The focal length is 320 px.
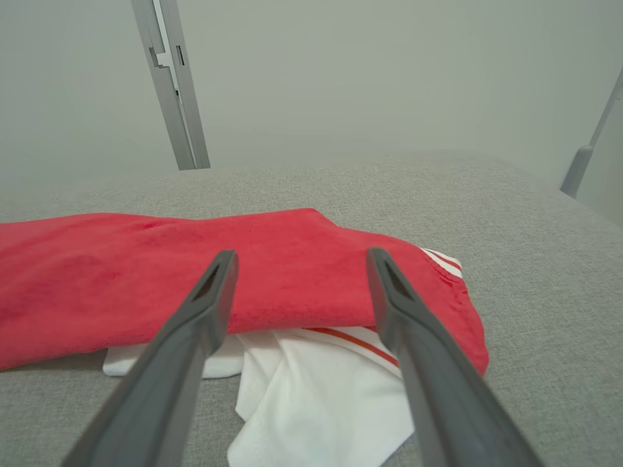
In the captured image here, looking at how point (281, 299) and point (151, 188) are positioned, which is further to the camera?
point (151, 188)

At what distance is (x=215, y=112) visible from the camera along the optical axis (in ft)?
2.240

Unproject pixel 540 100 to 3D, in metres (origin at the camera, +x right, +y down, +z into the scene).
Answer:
(0.531, -0.310, 0.764)

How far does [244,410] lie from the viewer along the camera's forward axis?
17.0 centimetres

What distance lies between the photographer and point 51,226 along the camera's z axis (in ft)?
0.855

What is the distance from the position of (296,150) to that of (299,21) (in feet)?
0.849

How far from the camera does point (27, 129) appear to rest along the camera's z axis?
64.1cm

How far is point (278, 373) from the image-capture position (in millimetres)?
168

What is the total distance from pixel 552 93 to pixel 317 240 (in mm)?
837

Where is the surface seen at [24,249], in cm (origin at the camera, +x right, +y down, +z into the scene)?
(-22.7, 1.3, 23.4)

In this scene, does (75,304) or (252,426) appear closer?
(252,426)

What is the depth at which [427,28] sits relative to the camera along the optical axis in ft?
2.125

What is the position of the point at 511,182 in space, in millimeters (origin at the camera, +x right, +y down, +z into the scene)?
(241, -62, 400)

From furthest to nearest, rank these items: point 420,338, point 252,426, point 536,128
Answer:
point 536,128 > point 252,426 > point 420,338

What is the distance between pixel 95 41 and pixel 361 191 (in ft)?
1.998

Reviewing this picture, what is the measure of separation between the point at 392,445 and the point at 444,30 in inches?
29.43

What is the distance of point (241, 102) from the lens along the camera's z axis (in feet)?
2.226

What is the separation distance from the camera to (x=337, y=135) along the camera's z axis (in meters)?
0.747

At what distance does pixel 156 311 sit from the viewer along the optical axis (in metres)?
0.179

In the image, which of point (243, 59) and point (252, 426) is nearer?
point (252, 426)

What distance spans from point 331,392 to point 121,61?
720mm

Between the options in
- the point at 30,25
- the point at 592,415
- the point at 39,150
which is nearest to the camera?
the point at 592,415

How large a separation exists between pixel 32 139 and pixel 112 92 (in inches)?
8.81
